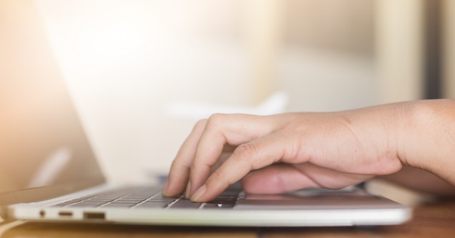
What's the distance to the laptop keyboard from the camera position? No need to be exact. 423 mm
